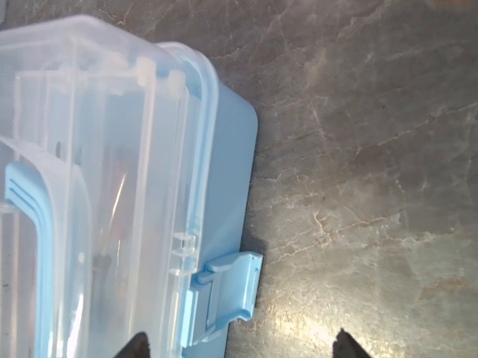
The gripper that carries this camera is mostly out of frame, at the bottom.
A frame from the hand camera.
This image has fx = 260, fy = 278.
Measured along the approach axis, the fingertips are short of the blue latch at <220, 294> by 2.6 in.
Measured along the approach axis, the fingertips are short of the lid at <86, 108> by 1.6 in.
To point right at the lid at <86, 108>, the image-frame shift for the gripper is up.
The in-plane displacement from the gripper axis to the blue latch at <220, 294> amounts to 0.5 in left and 1.6 in down.
